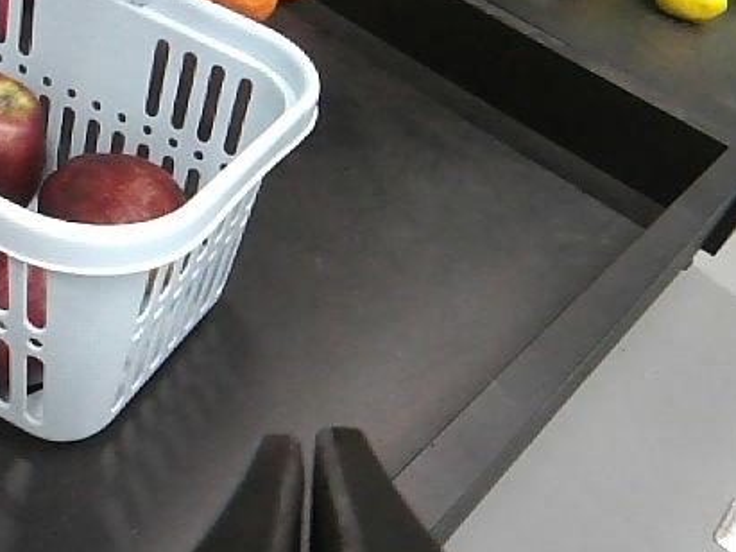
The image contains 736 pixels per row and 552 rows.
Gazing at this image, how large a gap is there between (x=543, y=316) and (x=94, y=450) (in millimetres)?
303

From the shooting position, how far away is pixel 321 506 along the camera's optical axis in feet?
0.324

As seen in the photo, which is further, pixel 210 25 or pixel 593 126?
pixel 593 126

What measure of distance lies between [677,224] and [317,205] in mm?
229

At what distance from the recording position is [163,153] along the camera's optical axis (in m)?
0.482

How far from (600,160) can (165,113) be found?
1.336ft

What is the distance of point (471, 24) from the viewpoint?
77.4 cm

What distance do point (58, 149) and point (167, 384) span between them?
16.0 cm

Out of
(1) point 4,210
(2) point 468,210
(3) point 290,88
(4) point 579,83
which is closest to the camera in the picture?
(1) point 4,210

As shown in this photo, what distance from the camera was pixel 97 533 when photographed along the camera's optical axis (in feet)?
1.250

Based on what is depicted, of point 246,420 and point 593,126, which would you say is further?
point 593,126

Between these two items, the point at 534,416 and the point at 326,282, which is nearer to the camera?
the point at 534,416

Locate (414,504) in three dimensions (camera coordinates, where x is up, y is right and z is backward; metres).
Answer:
(-0.092, 0.018, -0.362)

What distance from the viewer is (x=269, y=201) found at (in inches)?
23.33

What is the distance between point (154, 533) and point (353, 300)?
20.3 centimetres

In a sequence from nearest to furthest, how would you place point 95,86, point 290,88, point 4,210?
point 4,210, point 290,88, point 95,86

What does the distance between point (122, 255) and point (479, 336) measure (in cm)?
29.8

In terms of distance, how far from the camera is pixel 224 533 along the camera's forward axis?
89mm

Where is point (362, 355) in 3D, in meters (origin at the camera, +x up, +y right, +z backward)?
(-0.046, -0.003, -0.514)

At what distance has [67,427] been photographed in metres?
0.392

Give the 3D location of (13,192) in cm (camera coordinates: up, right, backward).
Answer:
(4.3, -18.6, -45.7)

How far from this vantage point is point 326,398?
0.481m

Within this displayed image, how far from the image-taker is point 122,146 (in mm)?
504
